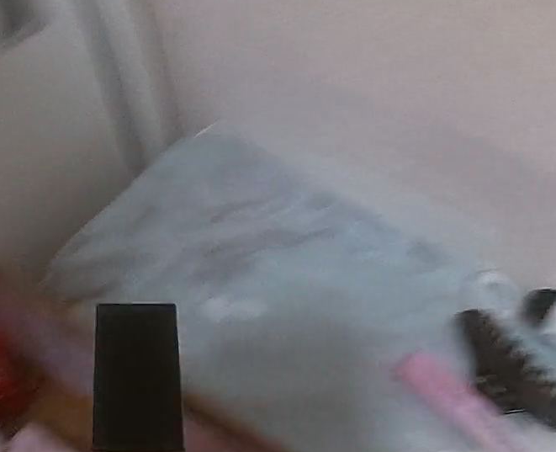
- What is the distance between the camera and the spot at (166, 412)? [millimeters] Answer in a sentence.
- Seen from the camera, the spot at (166, 412) lies at a depth of 106 mm.
- Tell me which of the spot at (501, 332) and the black cap located at (137, 380) sits nearer to the lens. Answer in a sentence.
- Of the spot at (501, 332) and the black cap located at (137, 380), the camera is closer to the black cap located at (137, 380).
- What distance is there between the black cap located at (137, 380) and the spot at (194, 174)? [millimeters] Answer in a sentence.
- The segment joining the black cap located at (137, 380) and the spot at (194, 174) has a length of 342 mm.
- Need the camera-distance difference: the spot at (194, 174) minus the spot at (299, 16). [millimeters] Answer in a sentence.
- The spot at (194, 174) is farther from the camera than the spot at (299, 16) by 90 mm.
